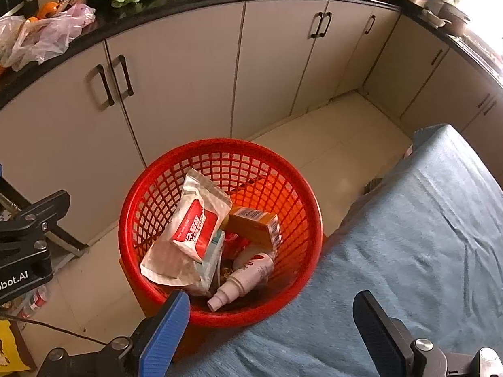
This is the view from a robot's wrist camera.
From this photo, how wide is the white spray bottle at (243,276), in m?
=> About 0.031 m
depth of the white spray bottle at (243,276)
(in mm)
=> About 285 mm
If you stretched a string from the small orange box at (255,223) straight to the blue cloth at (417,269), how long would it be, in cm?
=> About 21.3 cm
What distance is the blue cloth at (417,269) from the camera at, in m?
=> About 0.264 m
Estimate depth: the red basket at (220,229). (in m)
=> About 0.285 m
